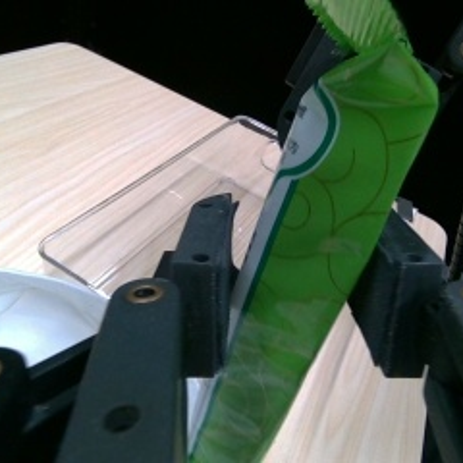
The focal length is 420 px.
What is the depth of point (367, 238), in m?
0.085
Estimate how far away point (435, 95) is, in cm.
8.0
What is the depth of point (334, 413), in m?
0.297
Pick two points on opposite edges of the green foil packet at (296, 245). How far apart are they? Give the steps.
Real size ≈ 2.3 cm
Endpoints: (257, 227), (357, 273)
Size in the image = √((357 − 257)² + (273 − 227)²) = 110 px
